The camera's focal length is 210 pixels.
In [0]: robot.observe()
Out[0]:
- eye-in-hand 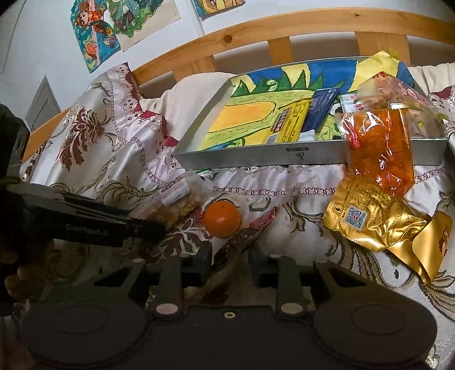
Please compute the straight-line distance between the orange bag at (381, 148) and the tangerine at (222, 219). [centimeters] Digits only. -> 15.3
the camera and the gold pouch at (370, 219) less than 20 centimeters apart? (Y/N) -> Y
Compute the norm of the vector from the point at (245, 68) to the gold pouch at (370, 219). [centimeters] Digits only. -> 44.0
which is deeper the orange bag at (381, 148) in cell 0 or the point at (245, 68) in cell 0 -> point at (245, 68) in cell 0
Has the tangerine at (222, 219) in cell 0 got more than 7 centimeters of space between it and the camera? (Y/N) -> Y
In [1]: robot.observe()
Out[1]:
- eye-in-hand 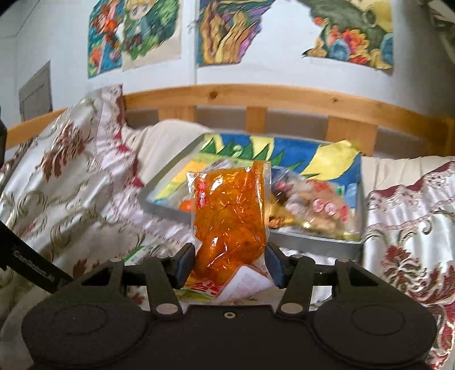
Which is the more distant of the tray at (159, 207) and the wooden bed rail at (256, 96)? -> wooden bed rail
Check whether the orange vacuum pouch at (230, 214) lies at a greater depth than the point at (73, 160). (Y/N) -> N
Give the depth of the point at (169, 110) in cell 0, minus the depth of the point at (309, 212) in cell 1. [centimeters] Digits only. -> 16.7
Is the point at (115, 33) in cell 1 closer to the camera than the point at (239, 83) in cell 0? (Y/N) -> N
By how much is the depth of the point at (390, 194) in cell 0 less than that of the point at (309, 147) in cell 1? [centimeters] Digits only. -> 28.7
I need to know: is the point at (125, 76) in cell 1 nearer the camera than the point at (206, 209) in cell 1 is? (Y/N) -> N
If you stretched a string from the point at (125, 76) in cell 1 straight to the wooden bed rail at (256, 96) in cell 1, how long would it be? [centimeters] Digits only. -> 49.8
